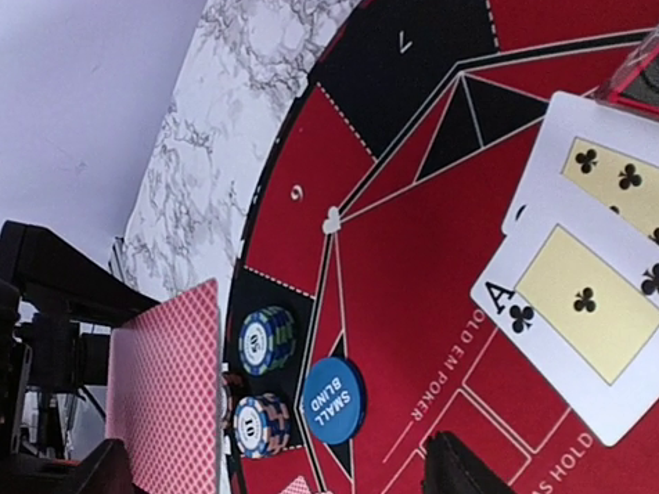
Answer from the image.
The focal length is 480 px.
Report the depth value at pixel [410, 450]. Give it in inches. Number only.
8.2
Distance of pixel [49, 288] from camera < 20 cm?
yes
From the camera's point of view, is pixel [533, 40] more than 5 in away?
yes
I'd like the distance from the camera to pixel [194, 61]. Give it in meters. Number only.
0.511
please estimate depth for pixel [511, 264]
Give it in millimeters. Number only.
186
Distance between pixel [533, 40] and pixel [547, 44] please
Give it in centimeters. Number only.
0.8
